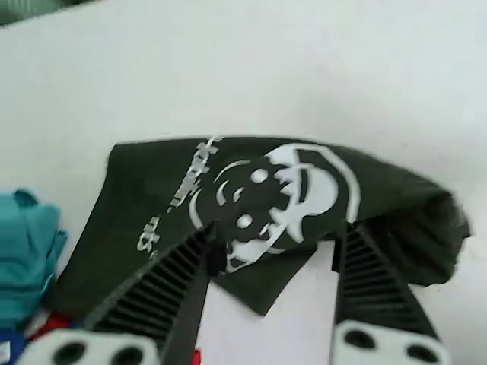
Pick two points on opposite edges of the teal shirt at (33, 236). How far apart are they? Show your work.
Physical span ~ 10.9 cm
Edges: (33, 195), (33, 313)
Apparent span = 313 - 195 = 118 px
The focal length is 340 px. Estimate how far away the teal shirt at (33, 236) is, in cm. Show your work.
Distance from the camera = focal length * physical span / apparent span = 340 * 10.9 / 118 = 31.4 cm
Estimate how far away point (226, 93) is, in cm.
34.8
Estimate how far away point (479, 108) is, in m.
0.308
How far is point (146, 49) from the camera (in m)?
0.372
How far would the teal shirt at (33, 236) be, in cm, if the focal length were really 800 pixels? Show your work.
Distance from the camera = focal length * physical span / apparent span = 800 * 10.9 / 118 = 73.9 cm
